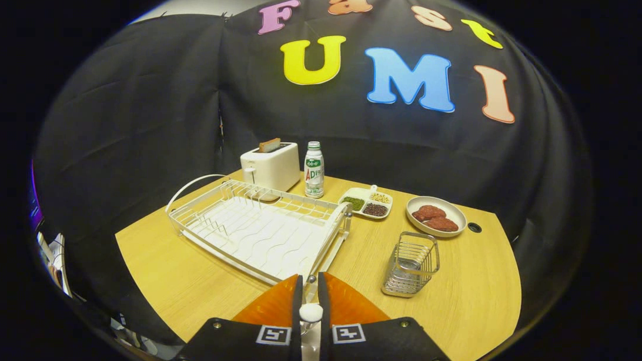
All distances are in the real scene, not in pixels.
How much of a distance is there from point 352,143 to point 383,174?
194mm

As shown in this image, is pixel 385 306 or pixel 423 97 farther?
pixel 423 97

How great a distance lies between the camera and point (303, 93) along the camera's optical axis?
2.481 ft

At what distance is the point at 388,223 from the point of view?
19.42 inches

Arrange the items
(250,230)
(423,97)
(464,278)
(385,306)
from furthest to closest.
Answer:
1. (423,97)
2. (250,230)
3. (464,278)
4. (385,306)

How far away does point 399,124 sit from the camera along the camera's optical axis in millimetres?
671

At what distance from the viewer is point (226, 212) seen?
0.494 meters

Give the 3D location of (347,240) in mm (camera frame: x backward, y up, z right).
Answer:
(-424, -159, 62)

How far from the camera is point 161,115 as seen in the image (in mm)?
628

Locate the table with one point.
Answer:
[478,310]

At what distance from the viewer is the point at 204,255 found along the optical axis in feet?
1.143

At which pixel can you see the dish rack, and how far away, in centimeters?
(260, 227), 44.1 centimeters

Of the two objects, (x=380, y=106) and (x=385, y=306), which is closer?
(x=385, y=306)

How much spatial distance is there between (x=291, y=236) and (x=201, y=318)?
0.286 metres

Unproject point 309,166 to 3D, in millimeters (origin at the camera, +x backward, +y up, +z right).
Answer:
(-575, 48, -34)

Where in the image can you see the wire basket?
(411, 264)

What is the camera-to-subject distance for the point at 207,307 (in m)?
0.215

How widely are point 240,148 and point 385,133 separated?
0.743 metres

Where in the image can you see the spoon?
(311, 313)

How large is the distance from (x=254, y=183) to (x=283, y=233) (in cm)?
20.7

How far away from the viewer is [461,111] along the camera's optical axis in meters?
0.546
